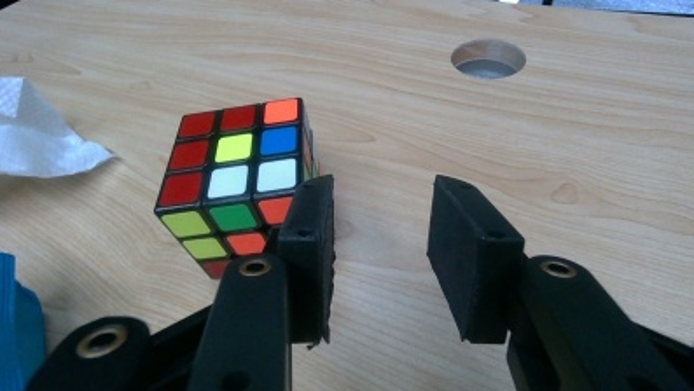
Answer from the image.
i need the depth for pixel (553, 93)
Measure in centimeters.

23.4 centimeters.

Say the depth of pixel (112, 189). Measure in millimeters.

Depth: 228 millimeters.

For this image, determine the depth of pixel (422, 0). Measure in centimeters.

Estimated at 33.1 centimeters.

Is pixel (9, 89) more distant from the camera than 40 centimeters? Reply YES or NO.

NO.

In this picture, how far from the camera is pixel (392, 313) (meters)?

Depth: 0.160 meters.

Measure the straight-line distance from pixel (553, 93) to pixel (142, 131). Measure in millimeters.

Estimated: 271 millimeters.

